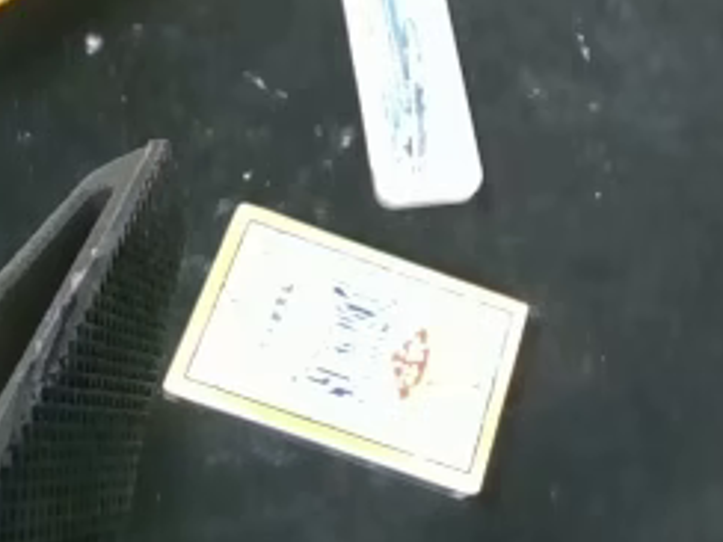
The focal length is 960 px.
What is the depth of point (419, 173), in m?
0.322
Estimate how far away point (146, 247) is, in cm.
10.4
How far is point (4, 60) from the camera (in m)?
0.312
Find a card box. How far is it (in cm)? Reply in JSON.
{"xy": [351, 350], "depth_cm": 28.8}
